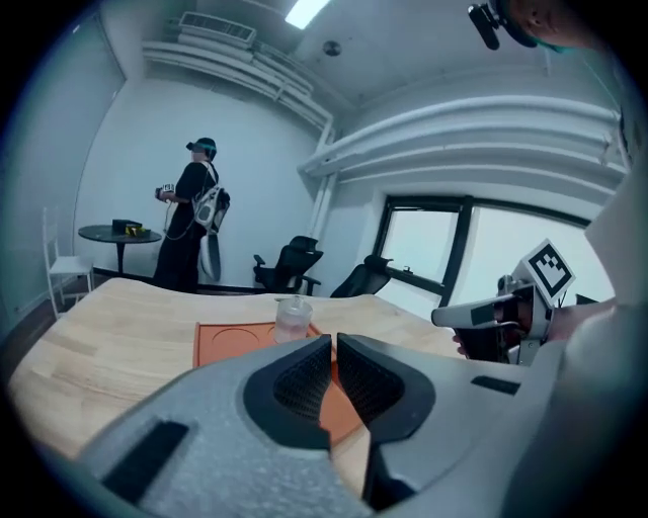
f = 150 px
Is the surface at (305, 166) further away from the camera than the surface at (449, 249)? (yes/no) -> yes
From where the camera is, is the surface at (227, 327) the more distant one compared to the surface at (416, 354)? (yes/no) -> yes
Estimate the distance from the camera to the surface at (452, 271). Tell me briefly. -> Estimated at 3.7 ft.
Give me the depth of the surface at (284, 214). Tell me briefly. -> 7.0 ft.
What distance is the surface at (334, 280) from the camera at? Tell me briefly. -> 6.3 ft, roughly.
I'd like to know the distance between the surface at (334, 280) and the surface at (284, 214). Answer in a sentence. -> I'd say 3.9 ft.
How distant is the surface at (449, 249) from the surface at (416, 354)? Answer in a sentence. -> They're about 5.2 ft apart.
